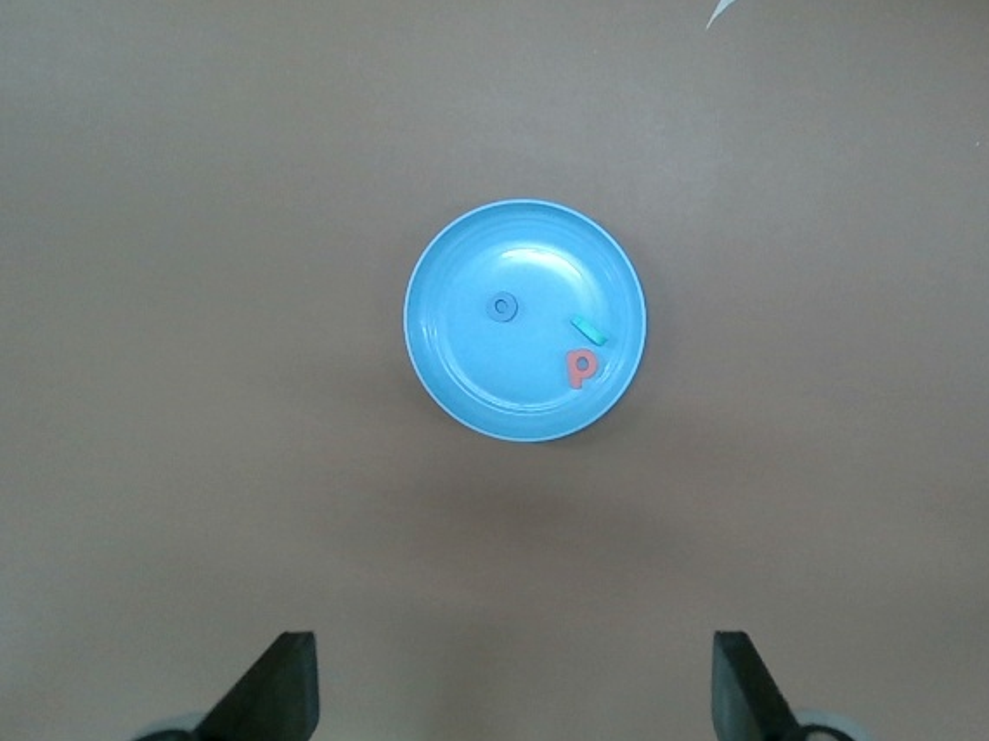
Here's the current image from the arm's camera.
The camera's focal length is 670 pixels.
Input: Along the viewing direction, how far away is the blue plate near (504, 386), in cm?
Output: 57.6 centimetres.
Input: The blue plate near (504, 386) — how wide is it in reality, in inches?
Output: 7.8 inches.
